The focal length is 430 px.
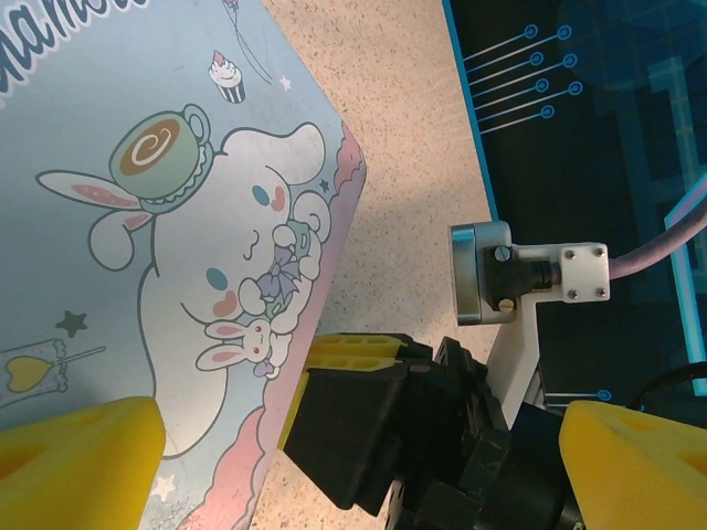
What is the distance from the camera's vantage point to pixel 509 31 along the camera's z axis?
1.980ft

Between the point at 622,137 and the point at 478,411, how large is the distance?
1.829ft

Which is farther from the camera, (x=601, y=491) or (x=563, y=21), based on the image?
(x=563, y=21)

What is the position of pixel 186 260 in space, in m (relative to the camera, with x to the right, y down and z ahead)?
(-0.045, -0.001, 0.115)

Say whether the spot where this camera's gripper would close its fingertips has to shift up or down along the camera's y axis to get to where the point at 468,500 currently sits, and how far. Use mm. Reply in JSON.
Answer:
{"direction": "down", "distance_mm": 43}

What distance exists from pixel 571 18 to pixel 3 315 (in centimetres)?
68.3

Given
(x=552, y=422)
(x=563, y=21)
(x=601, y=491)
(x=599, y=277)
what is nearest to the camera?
(x=601, y=491)

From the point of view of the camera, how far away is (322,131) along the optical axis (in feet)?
0.557

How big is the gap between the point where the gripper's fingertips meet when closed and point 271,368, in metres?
0.050

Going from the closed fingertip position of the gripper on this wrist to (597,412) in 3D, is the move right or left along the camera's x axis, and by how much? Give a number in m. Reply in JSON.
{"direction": "right", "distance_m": 0.045}

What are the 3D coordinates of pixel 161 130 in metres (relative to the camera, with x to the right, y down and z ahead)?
(-0.051, -0.035, 0.113)

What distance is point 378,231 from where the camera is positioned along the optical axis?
0.352 metres

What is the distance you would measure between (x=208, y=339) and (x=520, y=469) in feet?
0.411

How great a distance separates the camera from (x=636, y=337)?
605 millimetres

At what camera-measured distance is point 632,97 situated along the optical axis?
545 millimetres

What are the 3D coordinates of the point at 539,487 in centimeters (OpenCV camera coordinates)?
(6.9, 8.3, 15.8)

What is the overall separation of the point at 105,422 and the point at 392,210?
12.54 inches

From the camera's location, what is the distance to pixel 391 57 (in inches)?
16.61

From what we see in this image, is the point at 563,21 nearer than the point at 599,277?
No

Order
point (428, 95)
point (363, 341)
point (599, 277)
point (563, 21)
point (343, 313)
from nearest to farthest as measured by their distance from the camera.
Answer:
point (599, 277) < point (363, 341) < point (343, 313) < point (428, 95) < point (563, 21)

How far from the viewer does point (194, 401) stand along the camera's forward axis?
0.113m

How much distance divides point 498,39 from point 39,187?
66.7 centimetres

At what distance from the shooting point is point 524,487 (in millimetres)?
159

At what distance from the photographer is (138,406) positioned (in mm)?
86

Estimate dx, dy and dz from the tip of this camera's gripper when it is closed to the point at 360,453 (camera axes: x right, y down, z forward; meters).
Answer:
(0.002, 0.038, 0.070)

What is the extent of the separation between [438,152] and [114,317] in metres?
0.435

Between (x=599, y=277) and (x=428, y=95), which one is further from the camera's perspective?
(x=428, y=95)
